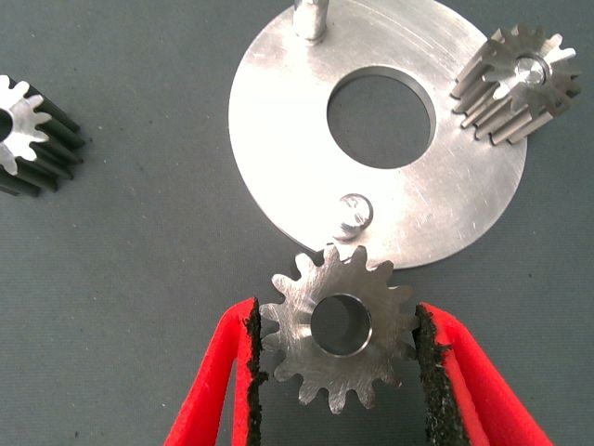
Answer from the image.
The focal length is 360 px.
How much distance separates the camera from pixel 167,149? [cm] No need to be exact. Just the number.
16

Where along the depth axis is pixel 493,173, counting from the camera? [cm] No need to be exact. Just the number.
16

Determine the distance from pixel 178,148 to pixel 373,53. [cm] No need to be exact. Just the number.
10

